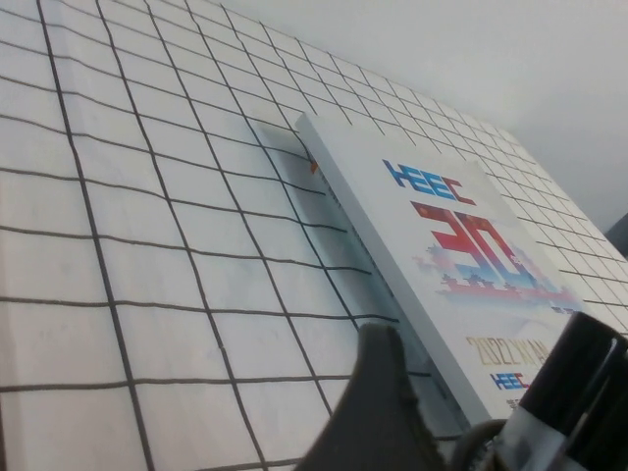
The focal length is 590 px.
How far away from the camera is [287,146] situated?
0.456 m

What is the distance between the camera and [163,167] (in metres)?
0.348

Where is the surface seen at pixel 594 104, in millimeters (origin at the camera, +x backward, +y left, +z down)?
(-908, -433, -211)

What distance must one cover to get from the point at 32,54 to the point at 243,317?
0.212 metres

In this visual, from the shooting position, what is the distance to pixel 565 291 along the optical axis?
46.7cm

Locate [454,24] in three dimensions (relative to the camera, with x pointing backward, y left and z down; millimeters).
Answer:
(-726, -178, -266)

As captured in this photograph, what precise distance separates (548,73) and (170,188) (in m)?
0.678

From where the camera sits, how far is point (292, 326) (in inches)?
12.09

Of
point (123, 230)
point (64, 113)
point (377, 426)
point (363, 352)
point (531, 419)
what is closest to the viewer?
point (377, 426)

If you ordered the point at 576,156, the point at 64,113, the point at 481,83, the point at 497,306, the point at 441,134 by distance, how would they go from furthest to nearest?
the point at 576,156, the point at 481,83, the point at 441,134, the point at 497,306, the point at 64,113

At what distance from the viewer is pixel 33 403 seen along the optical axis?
20.4cm

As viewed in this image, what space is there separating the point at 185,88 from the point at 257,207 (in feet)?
0.409

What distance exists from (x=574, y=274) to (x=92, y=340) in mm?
513

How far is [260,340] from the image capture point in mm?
286

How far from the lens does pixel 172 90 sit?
1.384 ft

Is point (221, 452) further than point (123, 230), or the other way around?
point (123, 230)

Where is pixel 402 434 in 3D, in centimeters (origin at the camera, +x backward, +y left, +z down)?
(-7.2, -1.1, 2.3)

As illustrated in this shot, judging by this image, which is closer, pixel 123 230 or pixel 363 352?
pixel 363 352

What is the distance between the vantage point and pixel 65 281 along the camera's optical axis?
249 mm

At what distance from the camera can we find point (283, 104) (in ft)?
1.688

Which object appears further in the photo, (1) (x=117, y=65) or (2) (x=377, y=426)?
(1) (x=117, y=65)

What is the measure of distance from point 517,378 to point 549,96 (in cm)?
64.9

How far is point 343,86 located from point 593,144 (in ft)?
1.789
